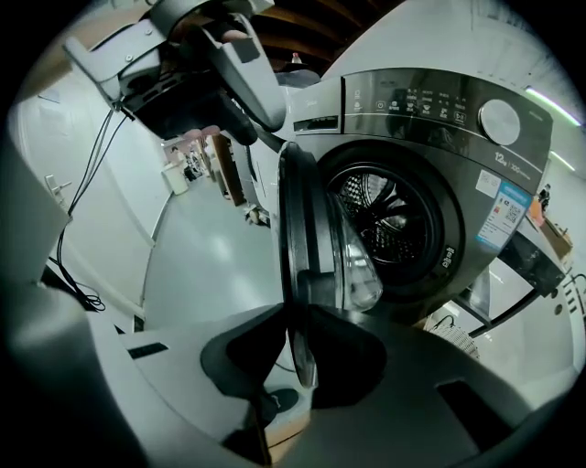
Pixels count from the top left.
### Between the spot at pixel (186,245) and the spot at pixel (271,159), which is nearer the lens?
the spot at pixel (271,159)

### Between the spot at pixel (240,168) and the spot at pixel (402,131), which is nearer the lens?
the spot at pixel (402,131)

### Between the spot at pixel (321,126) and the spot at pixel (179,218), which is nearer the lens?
the spot at pixel (321,126)

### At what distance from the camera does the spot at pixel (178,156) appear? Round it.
294 cm

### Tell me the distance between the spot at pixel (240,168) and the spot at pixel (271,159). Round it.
46 cm

